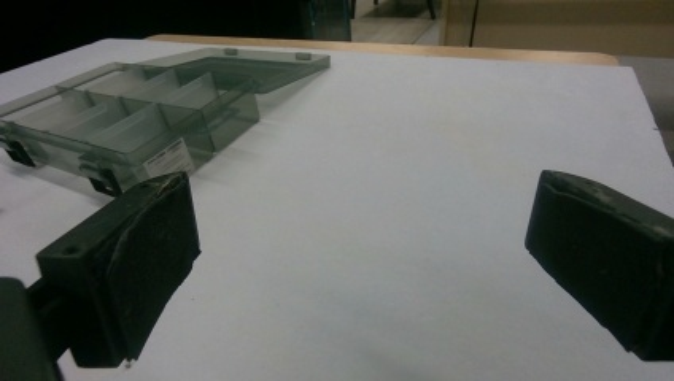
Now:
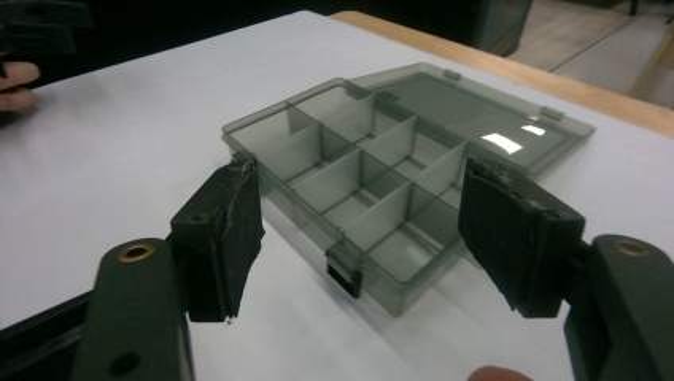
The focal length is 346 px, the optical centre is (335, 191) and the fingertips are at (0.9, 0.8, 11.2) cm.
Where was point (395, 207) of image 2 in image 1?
[149, 124]
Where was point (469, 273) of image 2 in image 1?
[223, 161]
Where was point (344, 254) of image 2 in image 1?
[89, 158]
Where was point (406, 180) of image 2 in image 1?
[155, 102]
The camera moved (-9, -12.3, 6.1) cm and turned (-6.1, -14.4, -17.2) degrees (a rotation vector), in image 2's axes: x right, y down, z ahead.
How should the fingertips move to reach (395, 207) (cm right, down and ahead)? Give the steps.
In image 1: (149, 124)
Lens distortion: small
Corrected for the turn = (149, 124) rotated by (6.1, 14.4, 17.2) degrees = (275, 56)
Shift in y = 56 - 207 = -151 px
Pixels from centre = 56 - 191 = -135 px
Depth = (focal length * move down - pixels from centre * move ahead) / shift = (346 * (-12.3) - (-135) * 6.1) / (-151) = (-4255.8 - (-823.5)) / (-151) = -3432.3 / (-151) = 22.7 cm
Right of the camera = (x - centre x) * depth / focal length = (395 - 335) * 22.7 / 346 = 3.9 cm
Down from the camera = (y - centre y) * depth / focal length = (207 - 191) * 22.7 / 346 = 1.0 cm
Offset = (right, down, depth) - fingertips = (3.9, 1.0, 22.7) - (0.9, 0.8, 11.2) = (3.0, 0.2, 11.5) cm
Between the fingers? no
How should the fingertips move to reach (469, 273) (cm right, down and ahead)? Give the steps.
In image 1: (223, 161)
Lens distortion: small
Corrected for the turn = (223, 161) rotated by (6.1, 14.4, 17.2) degrees = (330, 107)
Shift in y = 107 - 273 = -166 px
Pixels from centre = 107 - 191 = -84 px
Depth = (focal length * move down - pixels from centre * move ahead) / shift = (346 * (-12.3) - (-84) * 6.1) / (-166) = (-4255.8 - (-512.4)) / (-166) = -3743.4 / (-166) = 22.6 cm
Right of the camera = (x - centre x) * depth / focal length = (469 - 335) * 22.6 / 346 = 8.8 cm
Down from the camera = (y - centre y) * depth / focal length = (273 - 191) * 22.6 / 346 = 5.4 cm
Offset = (right, down, depth) - fingertips = (8.8, 5.4, 22.6) - (0.9, 0.8, 11.2) = (7.9, 4.6, 11.4) cm
Between the fingers? no
